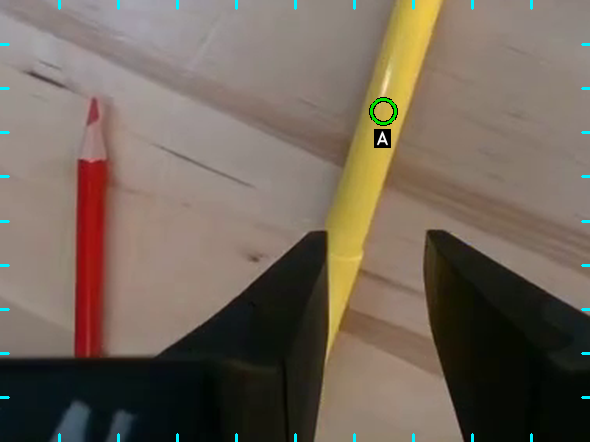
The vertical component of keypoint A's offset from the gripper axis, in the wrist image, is 1.0 inches up.
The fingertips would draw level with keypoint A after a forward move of 0.6 inches.
